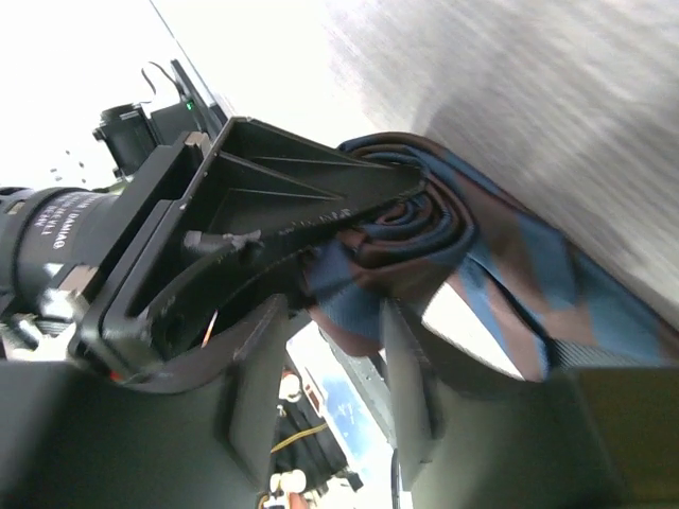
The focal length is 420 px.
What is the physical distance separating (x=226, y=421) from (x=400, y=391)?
0.044 meters

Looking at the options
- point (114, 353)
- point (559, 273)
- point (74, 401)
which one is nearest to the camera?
point (74, 401)

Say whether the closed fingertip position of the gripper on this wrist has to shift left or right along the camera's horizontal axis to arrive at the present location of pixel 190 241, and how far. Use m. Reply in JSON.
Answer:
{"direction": "left", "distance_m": 0.043}

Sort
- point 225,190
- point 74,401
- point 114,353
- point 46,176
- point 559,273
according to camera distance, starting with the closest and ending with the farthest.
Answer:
1. point 74,401
2. point 114,353
3. point 559,273
4. point 225,190
5. point 46,176

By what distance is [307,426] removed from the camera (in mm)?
1032

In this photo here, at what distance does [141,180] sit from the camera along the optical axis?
0.143 m

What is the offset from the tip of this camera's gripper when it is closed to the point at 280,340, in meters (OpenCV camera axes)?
(-0.015, 0.008, -0.024)

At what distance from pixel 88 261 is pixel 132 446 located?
88 mm

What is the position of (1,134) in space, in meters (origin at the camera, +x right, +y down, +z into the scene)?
(-0.617, -0.218, 0.748)

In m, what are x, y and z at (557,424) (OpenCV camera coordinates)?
(0.018, 0.015, 0.035)

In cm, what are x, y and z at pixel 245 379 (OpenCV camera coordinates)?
(-1.9, 2.5, 8.2)

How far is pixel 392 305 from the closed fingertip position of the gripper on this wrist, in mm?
27

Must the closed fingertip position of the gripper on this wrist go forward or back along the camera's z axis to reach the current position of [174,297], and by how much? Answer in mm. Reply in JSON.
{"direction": "back", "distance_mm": 43}

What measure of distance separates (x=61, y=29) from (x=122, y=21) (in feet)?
0.316

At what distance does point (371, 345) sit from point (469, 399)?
0.117m

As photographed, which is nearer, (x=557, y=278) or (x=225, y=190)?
(x=557, y=278)

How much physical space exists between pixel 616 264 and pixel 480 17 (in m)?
0.081

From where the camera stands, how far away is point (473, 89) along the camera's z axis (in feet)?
0.440

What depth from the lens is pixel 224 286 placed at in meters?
0.125

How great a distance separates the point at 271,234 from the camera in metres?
0.134

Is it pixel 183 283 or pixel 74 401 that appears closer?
pixel 74 401

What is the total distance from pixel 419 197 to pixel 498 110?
43mm

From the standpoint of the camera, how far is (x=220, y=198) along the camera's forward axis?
0.493ft

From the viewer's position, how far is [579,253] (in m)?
0.124

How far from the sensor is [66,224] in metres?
0.141

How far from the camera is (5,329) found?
0.149 metres

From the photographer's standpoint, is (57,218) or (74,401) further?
(57,218)
